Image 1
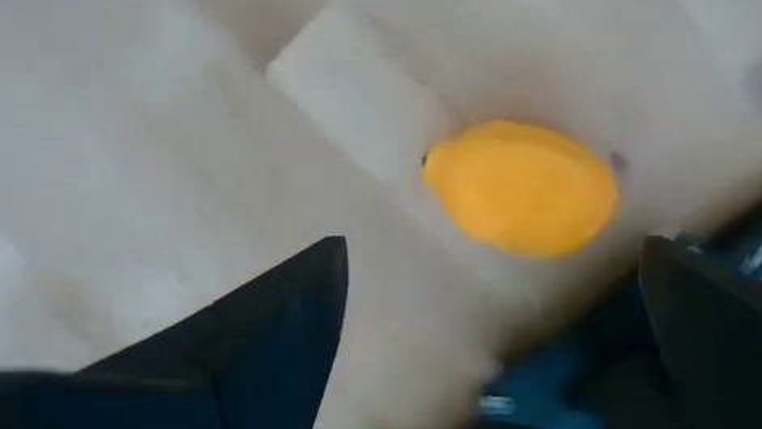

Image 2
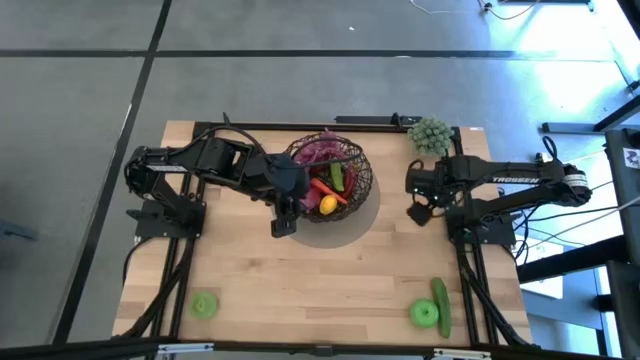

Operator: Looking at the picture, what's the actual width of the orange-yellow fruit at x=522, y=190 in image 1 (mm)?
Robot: 46
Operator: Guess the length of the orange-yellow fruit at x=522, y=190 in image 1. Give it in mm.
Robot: 72
